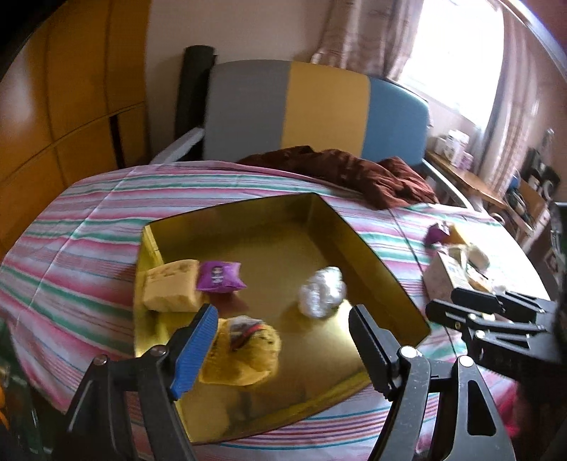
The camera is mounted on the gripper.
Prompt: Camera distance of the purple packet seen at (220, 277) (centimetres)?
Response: 23.6

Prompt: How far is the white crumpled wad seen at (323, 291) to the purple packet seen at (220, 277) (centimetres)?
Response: 11.6

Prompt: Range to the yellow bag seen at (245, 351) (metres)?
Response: 0.158

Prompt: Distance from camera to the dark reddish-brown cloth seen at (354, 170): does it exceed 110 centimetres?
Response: no

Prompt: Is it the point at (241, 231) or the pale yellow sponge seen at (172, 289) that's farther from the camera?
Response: point at (241, 231)

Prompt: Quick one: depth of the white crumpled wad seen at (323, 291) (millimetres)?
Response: 237

